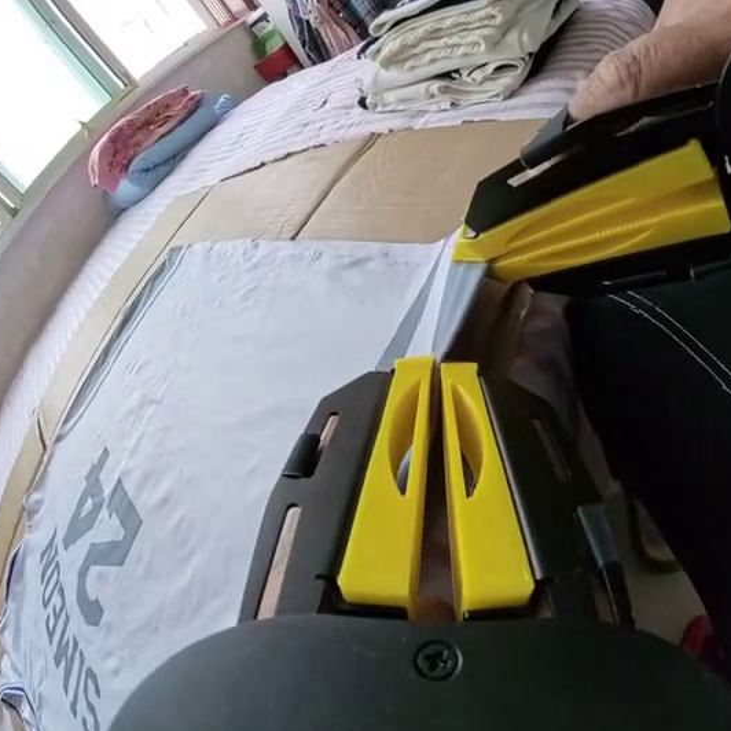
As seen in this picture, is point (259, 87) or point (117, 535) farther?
point (259, 87)

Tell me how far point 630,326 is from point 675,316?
3.6cm

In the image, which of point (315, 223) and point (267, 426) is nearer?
point (267, 426)

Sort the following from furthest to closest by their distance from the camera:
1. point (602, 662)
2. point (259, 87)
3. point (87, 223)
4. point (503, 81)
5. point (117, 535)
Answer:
point (259, 87) > point (87, 223) > point (503, 81) > point (117, 535) > point (602, 662)

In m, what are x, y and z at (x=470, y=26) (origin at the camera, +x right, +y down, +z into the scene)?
(0.144, -0.535, 0.453)

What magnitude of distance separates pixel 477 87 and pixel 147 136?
2039 mm

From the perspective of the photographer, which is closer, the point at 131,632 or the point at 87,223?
the point at 131,632

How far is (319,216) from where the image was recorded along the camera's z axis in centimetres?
50.6

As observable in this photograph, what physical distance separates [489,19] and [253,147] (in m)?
0.86

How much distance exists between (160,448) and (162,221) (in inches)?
37.00

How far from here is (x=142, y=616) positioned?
328 millimetres

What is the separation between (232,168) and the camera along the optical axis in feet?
3.43

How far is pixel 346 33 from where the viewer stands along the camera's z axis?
1767mm

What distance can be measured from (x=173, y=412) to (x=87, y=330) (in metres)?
0.81

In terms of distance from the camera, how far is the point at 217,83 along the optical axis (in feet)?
7.93

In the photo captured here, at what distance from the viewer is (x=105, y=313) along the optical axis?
94.8 centimetres

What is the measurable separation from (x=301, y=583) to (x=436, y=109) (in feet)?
2.36

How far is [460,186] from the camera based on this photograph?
38.4 centimetres

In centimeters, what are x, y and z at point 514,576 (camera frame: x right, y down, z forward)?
(2.6, 3.9, 6.0)

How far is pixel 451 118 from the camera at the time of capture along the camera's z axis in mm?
500

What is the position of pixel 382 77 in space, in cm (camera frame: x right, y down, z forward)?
(1.5, -55.0, 62.2)

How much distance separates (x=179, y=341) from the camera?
1.814 feet

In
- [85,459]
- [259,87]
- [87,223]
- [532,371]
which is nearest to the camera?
[532,371]
